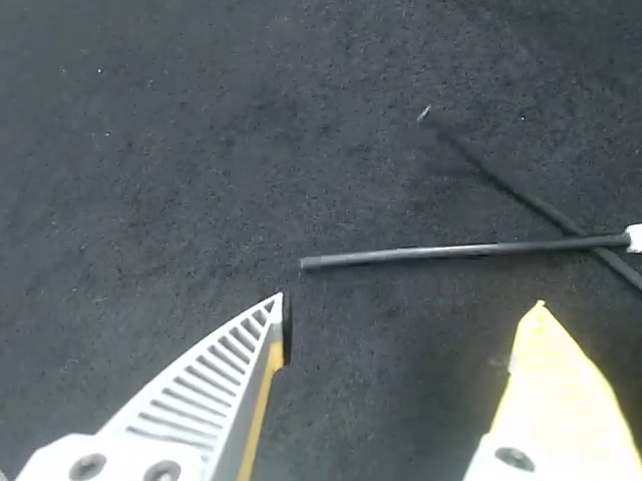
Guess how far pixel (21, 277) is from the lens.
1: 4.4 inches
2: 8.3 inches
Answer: 2
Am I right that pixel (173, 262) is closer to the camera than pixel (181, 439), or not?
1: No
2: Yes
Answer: 1
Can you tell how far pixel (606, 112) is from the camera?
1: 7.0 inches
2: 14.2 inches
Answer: 1
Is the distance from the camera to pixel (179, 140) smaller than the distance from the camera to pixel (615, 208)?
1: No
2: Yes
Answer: 1
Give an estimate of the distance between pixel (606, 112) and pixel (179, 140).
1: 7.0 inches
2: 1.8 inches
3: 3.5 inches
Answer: 1
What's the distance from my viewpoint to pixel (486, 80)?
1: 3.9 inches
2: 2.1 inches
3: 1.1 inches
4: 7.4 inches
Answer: 4
